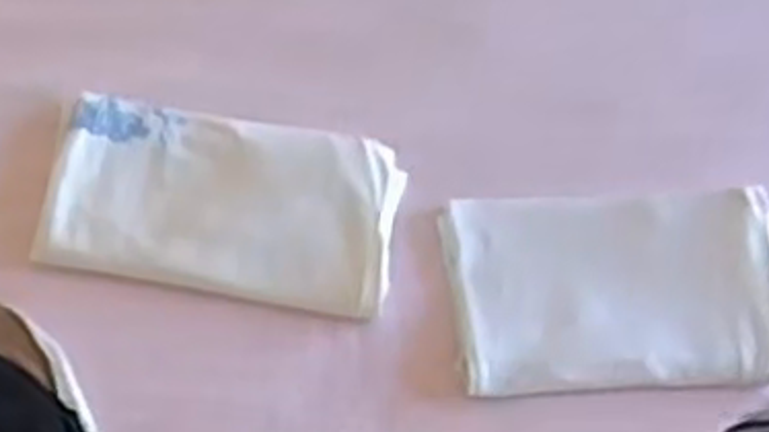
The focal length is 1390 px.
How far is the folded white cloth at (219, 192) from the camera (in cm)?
101.2
